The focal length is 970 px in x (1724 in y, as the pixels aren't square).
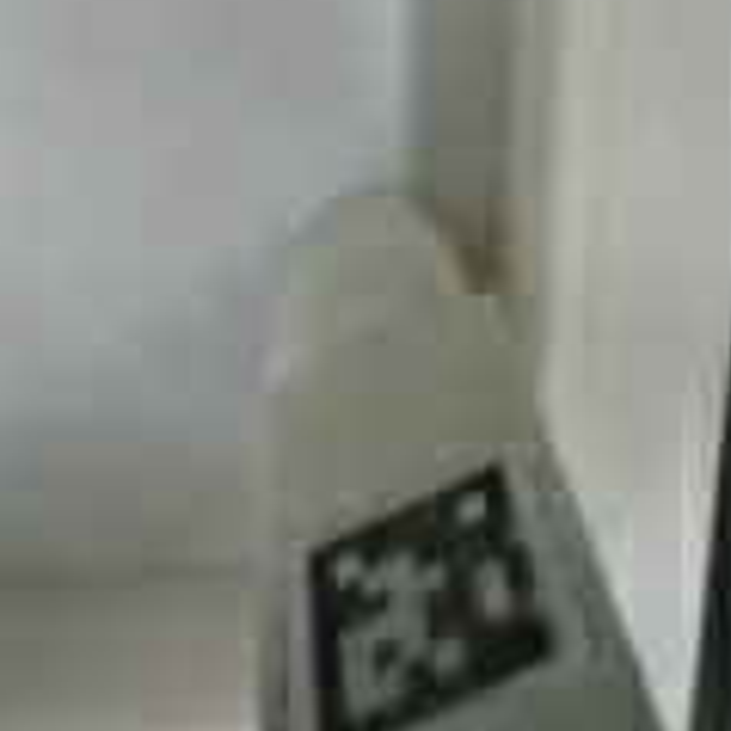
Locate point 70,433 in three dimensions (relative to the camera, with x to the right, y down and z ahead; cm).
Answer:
(-4.4, 0.6, 14.9)

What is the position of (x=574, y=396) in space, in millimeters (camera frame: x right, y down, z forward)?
(28, 2, 128)

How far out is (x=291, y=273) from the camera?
14.6 cm

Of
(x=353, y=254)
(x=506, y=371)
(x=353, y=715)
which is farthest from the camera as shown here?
(x=353, y=254)

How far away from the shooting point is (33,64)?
0.137 m

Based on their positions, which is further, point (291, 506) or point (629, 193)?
point (629, 193)

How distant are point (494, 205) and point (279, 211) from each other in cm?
3.3

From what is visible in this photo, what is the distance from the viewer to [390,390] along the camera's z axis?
0.112 meters

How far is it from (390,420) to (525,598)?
2.5 centimetres

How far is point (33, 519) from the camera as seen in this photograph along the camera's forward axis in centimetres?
15.1

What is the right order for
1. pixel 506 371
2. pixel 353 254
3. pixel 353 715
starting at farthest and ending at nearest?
1. pixel 353 254
2. pixel 506 371
3. pixel 353 715

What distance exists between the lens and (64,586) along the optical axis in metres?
0.151

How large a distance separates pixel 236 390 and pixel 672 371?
0.065m

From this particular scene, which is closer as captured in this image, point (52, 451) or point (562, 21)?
point (562, 21)

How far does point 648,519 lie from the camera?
0.133 meters

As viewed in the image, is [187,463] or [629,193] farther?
[187,463]

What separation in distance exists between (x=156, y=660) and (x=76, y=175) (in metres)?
0.040

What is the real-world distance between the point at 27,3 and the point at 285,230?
0.039 meters

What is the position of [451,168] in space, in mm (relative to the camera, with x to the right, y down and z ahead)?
(13, -17, 147)

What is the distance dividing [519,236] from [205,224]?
0.150ft

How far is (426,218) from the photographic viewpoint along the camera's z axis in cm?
14.7

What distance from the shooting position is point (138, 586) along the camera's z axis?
0.151 meters

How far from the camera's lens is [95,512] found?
0.498 ft
